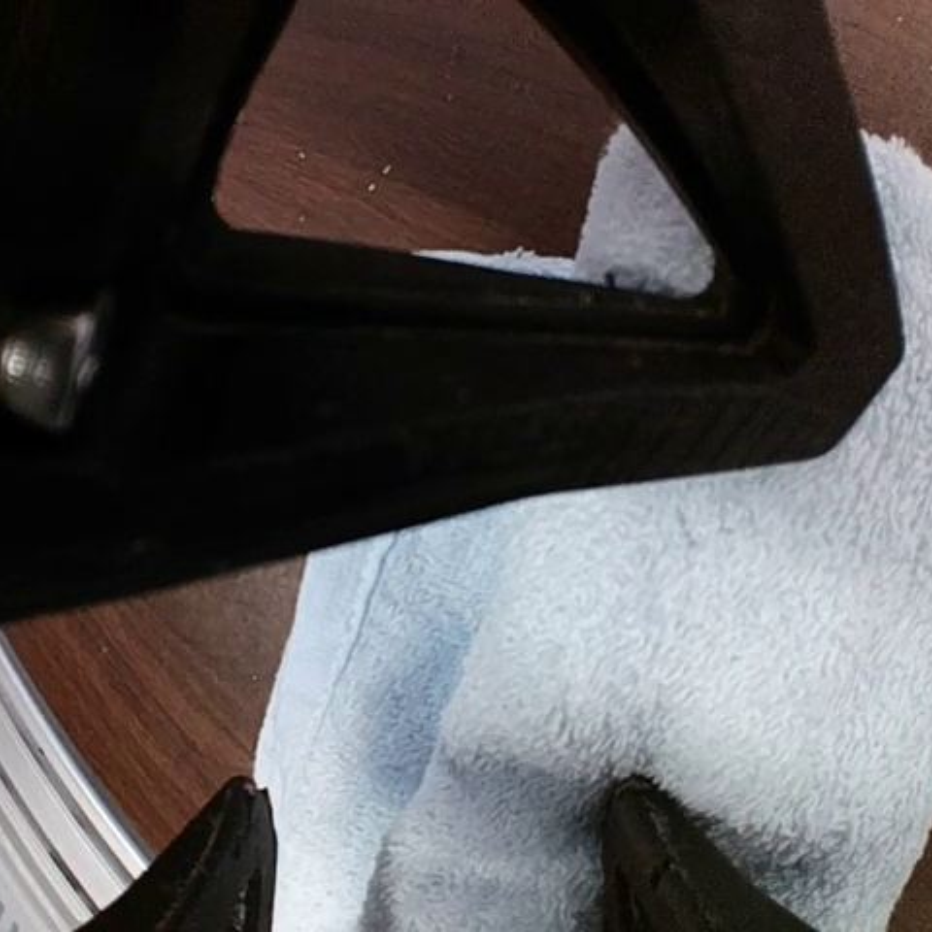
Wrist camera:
Horizontal and vertical move so the jaws point at the towel at <754, 639>?
44 mm right, 31 mm up
